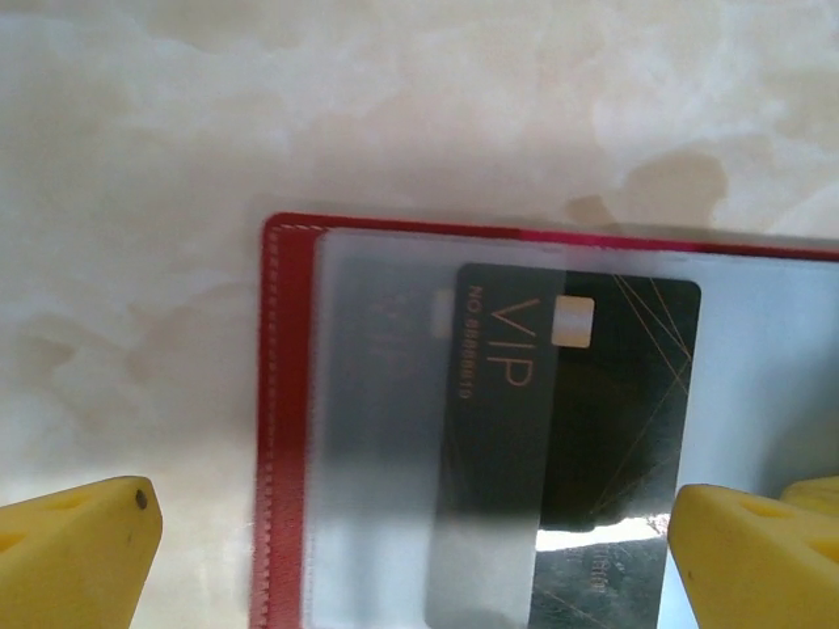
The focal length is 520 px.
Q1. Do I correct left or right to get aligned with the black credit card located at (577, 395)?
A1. Right.

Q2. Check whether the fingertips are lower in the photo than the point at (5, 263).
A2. Yes.

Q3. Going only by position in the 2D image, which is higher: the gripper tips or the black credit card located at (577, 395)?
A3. The black credit card located at (577, 395).

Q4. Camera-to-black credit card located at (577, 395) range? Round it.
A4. 12cm.

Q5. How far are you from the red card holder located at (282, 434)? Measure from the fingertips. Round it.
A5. 4cm.

